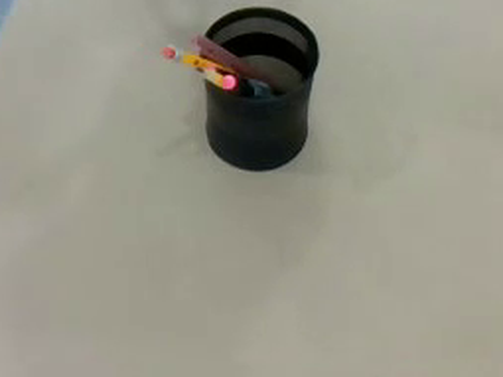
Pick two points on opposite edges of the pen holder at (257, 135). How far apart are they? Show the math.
Actual size ≈ 12.3 cm
Opposite edges: (259, 170), (264, 9)
Size in pixels = √((264 - 259)² + (170 - 9)²) = 161 px
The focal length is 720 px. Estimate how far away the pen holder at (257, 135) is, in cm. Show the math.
Distance from the camera = focal length × actual size / size in pixels = 720 × 12.3 / 161 = 55.0 cm
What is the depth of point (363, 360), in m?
0.489
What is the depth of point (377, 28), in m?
0.606
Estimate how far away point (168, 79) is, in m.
0.598
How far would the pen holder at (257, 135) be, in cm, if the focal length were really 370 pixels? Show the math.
Distance from the camera = focal length × actual size / size in pixels = 370 × 12.3 / 161 = 28.3 cm
